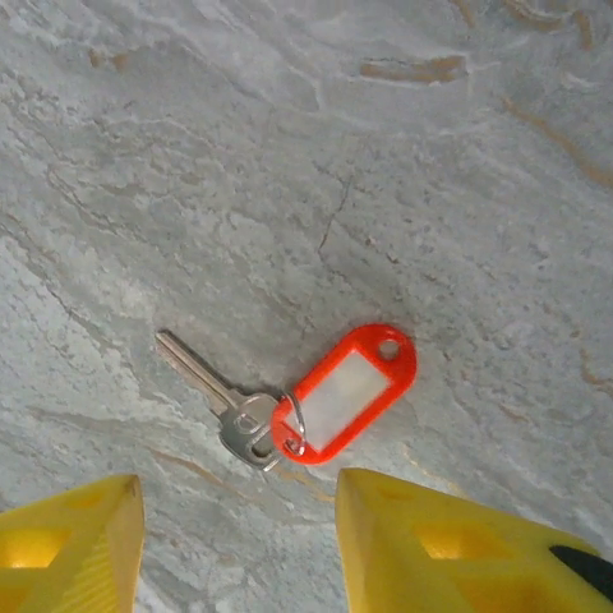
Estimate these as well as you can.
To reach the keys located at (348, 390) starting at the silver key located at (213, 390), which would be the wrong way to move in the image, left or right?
left
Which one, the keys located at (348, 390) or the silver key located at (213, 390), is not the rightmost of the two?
the silver key
